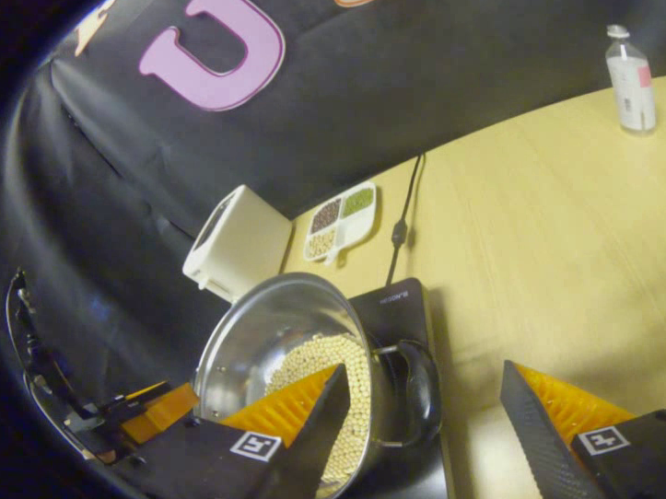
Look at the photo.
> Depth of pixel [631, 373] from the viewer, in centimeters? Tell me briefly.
The distance from the camera to pixel [631, 373] is 12.7 cm.
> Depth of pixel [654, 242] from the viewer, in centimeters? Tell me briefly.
The distance from the camera to pixel [654, 242] is 16.0 cm.
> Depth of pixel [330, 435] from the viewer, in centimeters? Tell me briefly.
The distance from the camera to pixel [330, 435] is 11.0 cm.
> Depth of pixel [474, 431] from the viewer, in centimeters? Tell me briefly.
The distance from the camera to pixel [474, 431] is 19.9 cm.
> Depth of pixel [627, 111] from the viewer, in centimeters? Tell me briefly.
The distance from the camera to pixel [627, 111] is 20.1 cm.
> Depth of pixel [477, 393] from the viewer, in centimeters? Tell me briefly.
The distance from the camera to pixel [477, 393] is 22.2 cm.
